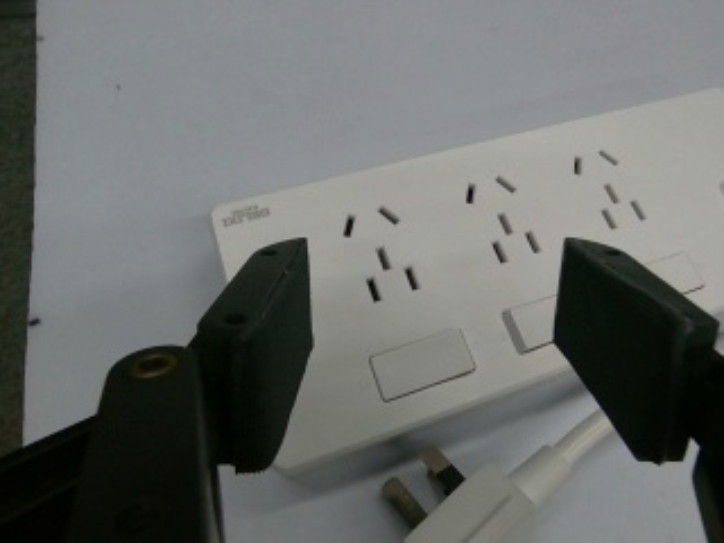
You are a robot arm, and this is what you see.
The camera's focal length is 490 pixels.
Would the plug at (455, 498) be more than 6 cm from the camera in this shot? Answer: yep
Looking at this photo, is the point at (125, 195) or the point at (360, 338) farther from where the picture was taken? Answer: point at (125, 195)
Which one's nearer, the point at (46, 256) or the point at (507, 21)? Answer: point at (46, 256)
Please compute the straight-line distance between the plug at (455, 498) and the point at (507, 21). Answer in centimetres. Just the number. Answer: 21.8
